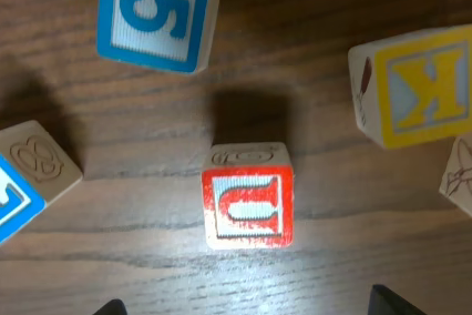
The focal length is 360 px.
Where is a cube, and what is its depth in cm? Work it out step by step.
Pixel: (414, 70)
Edges: (413, 33), (428, 141)
Apparent span = sqrt((428 - 413)^2 + (141 - 33)^2) = 109 px
Actual span: about 3.2 cm
Distance = focal length * actual span / apparent span = 360 * 3.2 / 109 = 10.6 cm
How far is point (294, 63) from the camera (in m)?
0.131
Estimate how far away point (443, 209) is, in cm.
15.0
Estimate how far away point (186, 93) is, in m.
0.137
